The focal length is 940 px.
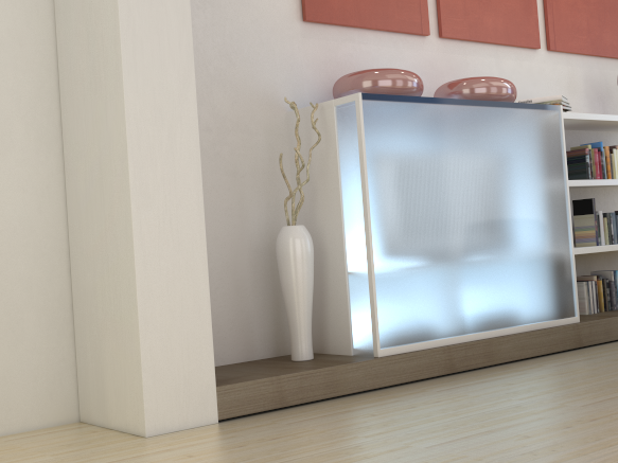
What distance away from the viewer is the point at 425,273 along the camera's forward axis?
5135 millimetres

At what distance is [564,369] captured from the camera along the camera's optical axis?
16.5ft

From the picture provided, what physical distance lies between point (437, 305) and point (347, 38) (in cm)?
178

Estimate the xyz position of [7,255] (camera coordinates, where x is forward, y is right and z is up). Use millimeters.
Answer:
(4553, -1403, -112)

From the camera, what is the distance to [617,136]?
733cm

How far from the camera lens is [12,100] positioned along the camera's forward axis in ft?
15.1

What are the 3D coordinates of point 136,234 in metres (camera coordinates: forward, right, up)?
(4.14, -0.74, -0.01)

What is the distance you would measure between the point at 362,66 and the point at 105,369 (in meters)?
2.52

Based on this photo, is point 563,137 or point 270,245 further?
point 563,137

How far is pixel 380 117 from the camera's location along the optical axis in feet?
16.4

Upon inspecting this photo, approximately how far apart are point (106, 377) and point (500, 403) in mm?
1801

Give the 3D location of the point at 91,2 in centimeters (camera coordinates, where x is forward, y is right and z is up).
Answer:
(437, -99, 105)

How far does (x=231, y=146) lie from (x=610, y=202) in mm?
3413

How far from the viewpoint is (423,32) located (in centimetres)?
611

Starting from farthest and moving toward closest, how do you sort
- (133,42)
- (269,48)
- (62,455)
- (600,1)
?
(600,1) → (269,48) → (133,42) → (62,455)

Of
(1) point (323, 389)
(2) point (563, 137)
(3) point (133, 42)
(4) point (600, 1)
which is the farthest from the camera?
(4) point (600, 1)

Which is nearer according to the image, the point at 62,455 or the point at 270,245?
the point at 62,455

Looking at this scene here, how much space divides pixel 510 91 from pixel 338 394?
2260mm

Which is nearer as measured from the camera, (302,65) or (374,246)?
(374,246)

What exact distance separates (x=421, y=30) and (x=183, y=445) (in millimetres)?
3357

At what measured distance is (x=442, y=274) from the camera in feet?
17.1

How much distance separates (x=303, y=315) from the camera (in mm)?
5027

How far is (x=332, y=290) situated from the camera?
5207 mm
